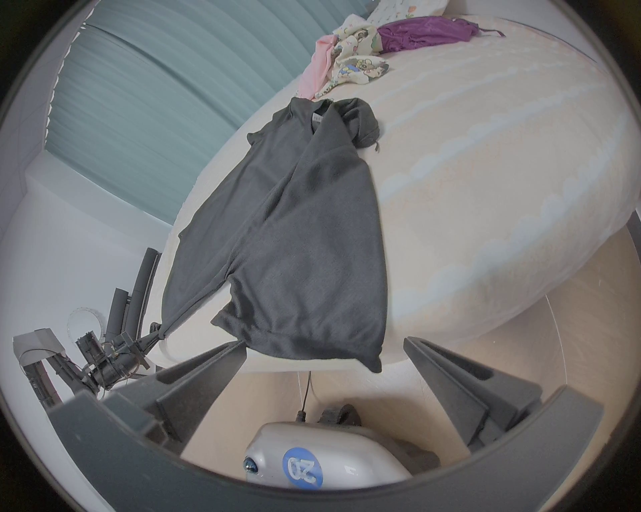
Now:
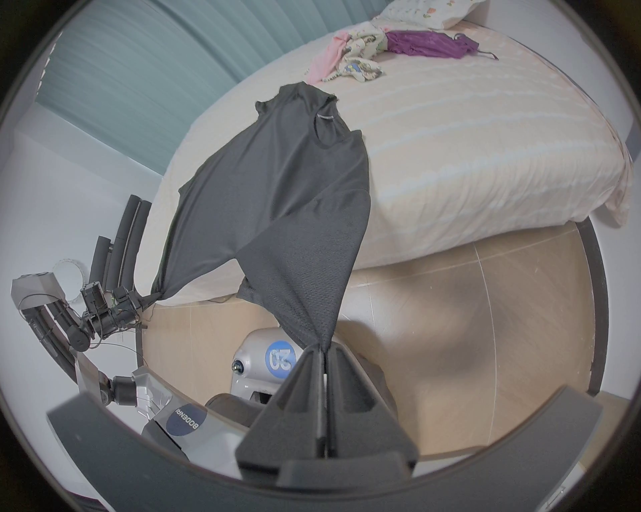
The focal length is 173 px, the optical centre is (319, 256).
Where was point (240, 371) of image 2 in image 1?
[254, 471]
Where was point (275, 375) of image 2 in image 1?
[297, 485]
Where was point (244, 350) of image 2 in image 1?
[257, 447]
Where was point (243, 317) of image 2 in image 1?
[261, 387]
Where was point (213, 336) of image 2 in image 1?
[230, 402]
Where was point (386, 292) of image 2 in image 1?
hidden
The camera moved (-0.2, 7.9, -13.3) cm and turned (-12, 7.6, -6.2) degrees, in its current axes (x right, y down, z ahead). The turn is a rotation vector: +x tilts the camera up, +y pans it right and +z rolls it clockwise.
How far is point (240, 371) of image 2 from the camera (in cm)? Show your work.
Same point in image 1: (254, 471)
Lens distortion: too large to triangulate
Depth: about 40.3 cm
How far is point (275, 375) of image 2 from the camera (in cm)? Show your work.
Same point in image 1: (297, 485)
Lens distortion: too large to triangulate
Depth: about 37.0 cm
